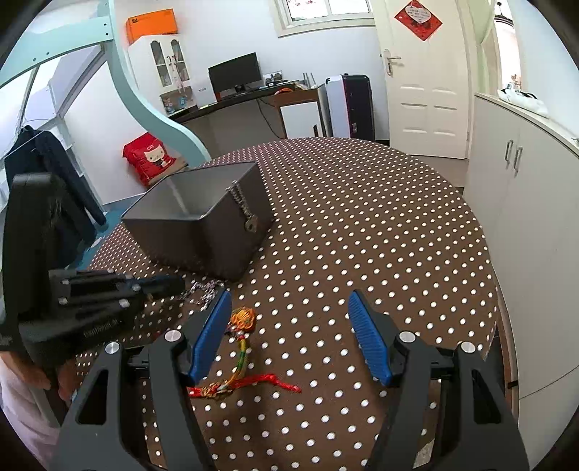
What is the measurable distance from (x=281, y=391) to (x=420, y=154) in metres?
2.254

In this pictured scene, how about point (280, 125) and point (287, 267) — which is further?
point (280, 125)

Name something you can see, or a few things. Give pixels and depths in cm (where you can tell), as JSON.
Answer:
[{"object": "bracelet", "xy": [242, 326]}, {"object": "chain", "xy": [206, 295]}, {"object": "pendant", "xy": [251, 225], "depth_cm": 19.8}]

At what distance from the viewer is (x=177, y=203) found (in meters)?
0.275

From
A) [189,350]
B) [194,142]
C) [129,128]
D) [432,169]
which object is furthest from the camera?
[129,128]

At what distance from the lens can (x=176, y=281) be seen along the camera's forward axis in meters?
0.172

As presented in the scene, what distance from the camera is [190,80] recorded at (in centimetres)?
177.3

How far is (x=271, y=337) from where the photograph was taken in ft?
0.463

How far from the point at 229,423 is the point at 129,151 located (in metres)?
1.965

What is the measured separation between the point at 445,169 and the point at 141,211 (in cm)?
211.4

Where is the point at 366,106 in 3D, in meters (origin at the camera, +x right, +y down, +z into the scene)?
(0.553, -0.933, 1.352)

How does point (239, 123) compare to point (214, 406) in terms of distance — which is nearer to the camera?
point (214, 406)

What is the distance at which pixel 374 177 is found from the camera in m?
0.267

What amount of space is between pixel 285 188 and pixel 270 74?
1925 mm

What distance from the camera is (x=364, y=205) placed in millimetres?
228

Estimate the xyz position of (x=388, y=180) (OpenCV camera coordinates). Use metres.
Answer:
(0.124, -0.069, 0.255)

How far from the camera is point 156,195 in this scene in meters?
0.240

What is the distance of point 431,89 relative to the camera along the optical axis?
132.3cm
